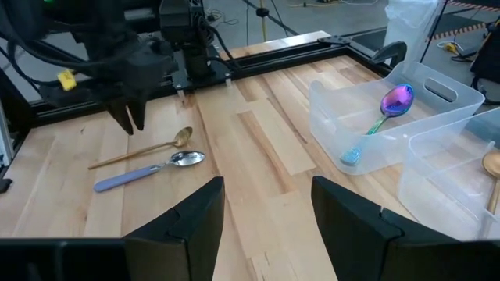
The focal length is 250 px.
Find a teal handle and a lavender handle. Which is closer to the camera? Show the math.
Teal handle: at (349, 159), depth ≈ 32.8 cm
Lavender handle: at (120, 179), depth ≈ 37.0 cm
Depths: 32.8 < 37.0
Closer: teal handle
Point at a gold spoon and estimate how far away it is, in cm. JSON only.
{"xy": [183, 136], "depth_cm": 42.1}
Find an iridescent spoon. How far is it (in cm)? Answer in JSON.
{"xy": [396, 101], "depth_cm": 39.9}
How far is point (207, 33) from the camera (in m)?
0.505
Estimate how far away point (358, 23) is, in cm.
311.0
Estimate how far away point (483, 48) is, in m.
1.897
